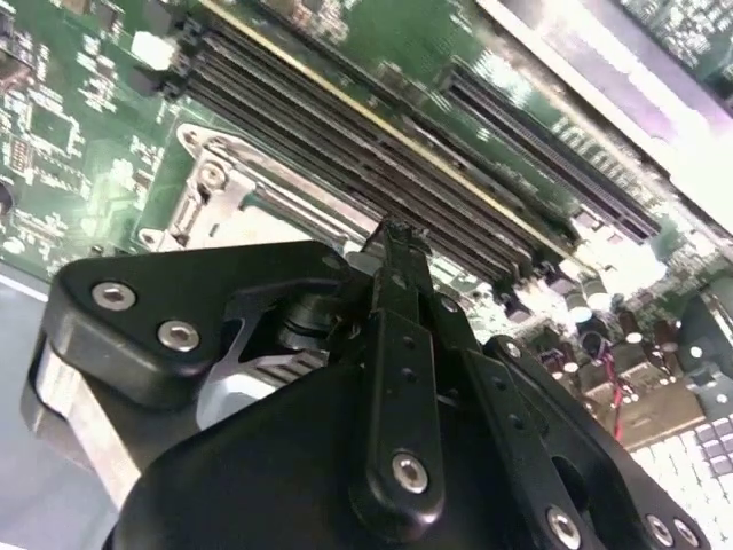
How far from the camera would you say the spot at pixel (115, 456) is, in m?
It's roughly 0.064 metres from the lens.
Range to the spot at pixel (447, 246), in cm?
The spot at pixel (447, 246) sits about 17.3 centimetres away.
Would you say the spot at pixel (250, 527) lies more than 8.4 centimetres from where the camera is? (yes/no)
no
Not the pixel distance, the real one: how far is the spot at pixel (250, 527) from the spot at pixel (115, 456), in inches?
They're about 1.0 inches apart.
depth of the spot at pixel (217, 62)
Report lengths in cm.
13.7 centimetres, roughly.
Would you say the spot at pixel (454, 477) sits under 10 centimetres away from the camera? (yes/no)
yes
